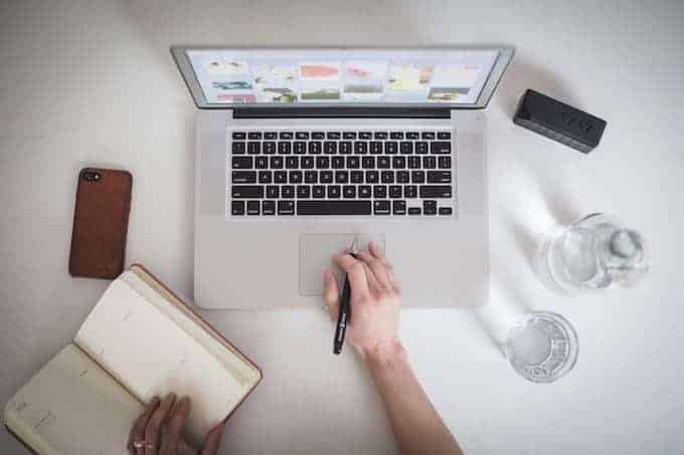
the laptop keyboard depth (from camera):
71.9cm
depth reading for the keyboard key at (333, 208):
71.8cm
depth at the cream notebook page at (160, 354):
69.6cm
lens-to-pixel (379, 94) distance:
69.9cm
